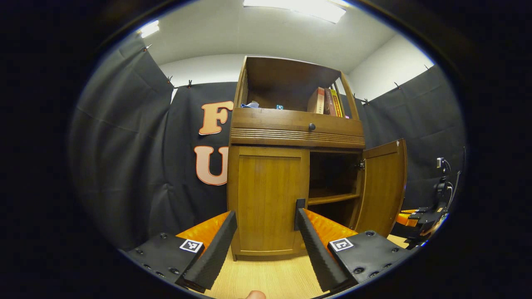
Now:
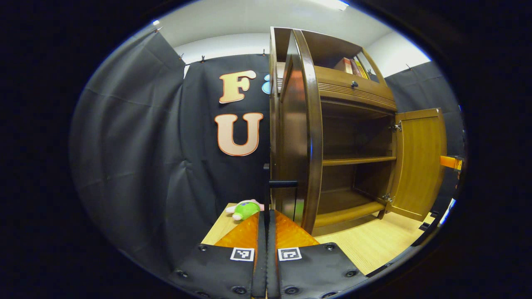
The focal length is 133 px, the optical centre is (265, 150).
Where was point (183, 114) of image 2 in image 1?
[167, 141]
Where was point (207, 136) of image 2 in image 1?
[187, 163]
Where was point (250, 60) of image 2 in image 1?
[232, 88]
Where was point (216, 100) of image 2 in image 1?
[197, 130]
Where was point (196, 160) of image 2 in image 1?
[177, 183]
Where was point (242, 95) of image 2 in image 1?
[219, 128]
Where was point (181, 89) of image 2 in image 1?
[166, 115]
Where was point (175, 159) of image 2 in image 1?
[158, 181]
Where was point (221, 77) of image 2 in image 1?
[203, 107]
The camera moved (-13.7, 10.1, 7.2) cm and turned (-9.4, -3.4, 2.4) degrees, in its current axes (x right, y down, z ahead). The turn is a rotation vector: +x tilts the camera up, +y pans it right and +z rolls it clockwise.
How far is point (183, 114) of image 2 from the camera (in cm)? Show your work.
In image 1: (167, 141)
Lens distortion: too large to triangulate
Estimated depth ~ 78.0 cm
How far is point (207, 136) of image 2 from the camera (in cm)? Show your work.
In image 1: (187, 163)
Lens distortion: too large to triangulate
Estimated depth ~ 87.6 cm
